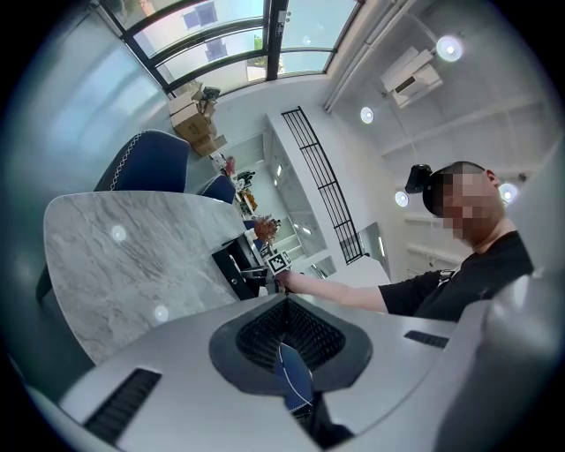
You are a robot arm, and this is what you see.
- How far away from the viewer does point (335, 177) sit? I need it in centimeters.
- 422.6 centimeters
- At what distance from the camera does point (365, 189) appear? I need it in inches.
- 169.3 inches
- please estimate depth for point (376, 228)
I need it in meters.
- 4.787 meters
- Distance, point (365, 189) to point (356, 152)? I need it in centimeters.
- 139.7 centimeters
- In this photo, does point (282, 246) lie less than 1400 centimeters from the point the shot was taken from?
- yes
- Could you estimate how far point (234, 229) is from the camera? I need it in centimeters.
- 80.2 centimeters
